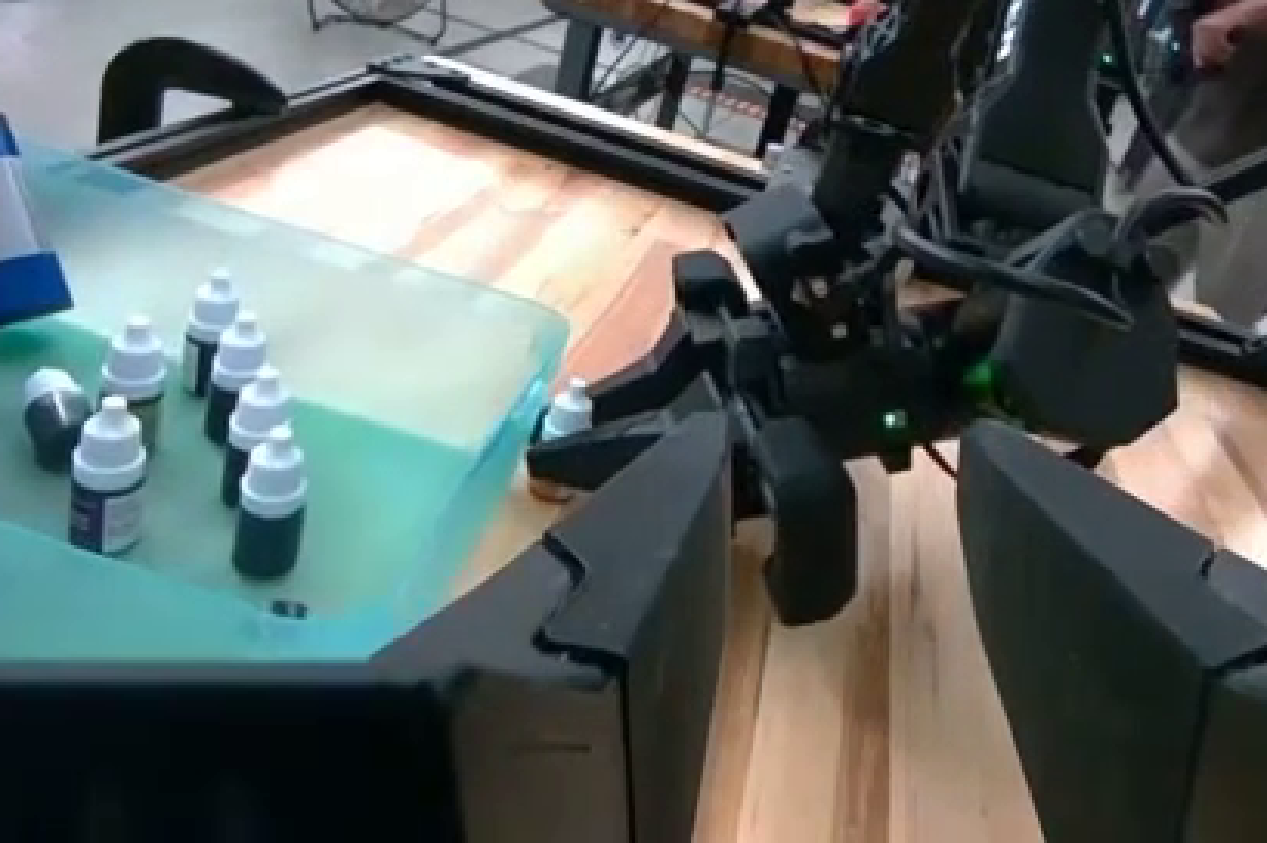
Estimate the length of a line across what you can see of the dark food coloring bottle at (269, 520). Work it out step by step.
Physical size ≈ 4.7 cm
Edges: (262, 579), (283, 425)
Size in pixels = √((283 - 262)² + (579 - 425)²) = 155 px
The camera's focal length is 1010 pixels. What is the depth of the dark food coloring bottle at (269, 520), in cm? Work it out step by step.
Depth = focal length × physical size / size in pixels = 1010 × 4.7 / 155 = 30.6 cm
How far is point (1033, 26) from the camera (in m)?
0.397
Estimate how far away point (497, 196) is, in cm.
67.1
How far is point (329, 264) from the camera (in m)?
0.387
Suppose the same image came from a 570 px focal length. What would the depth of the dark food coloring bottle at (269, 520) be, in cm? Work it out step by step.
Depth = focal length × physical size / size in pixels = 570 × 4.7 / 155 = 17.3 cm
